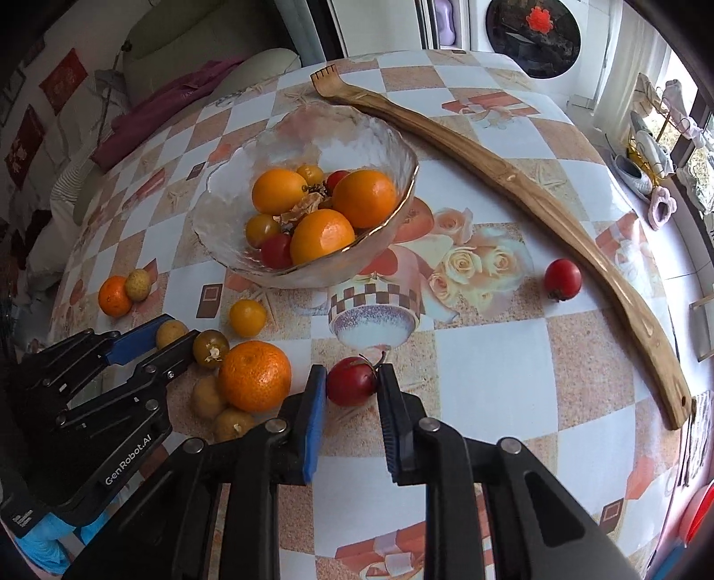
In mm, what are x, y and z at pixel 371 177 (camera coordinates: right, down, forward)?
(11, -67, 133)

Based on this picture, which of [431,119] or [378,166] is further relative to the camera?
[431,119]

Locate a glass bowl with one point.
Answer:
(232, 250)

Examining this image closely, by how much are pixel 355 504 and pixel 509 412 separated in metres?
0.090

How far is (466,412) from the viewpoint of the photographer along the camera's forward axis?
11.8cm

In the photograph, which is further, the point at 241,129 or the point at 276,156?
the point at 241,129

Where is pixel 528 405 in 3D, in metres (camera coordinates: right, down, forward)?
(0.090, 0.051, 0.111)

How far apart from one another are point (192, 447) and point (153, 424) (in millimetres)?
45

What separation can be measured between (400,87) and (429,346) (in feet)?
0.869

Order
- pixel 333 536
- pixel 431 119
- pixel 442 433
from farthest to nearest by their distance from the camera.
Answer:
pixel 431 119 → pixel 333 536 → pixel 442 433

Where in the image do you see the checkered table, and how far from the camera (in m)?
(491, 370), 0.122 m

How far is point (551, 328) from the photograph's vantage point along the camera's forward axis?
4.73 inches

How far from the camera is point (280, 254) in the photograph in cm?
14.6

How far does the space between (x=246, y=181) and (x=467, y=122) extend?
187mm

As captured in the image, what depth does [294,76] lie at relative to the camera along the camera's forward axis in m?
0.264

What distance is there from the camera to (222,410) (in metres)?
0.126

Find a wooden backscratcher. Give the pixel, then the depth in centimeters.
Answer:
(513, 179), 14.4 centimeters

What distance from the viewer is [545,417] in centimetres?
10.5

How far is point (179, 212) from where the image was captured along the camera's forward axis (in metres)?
0.220

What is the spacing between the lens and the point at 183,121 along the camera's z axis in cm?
29.8
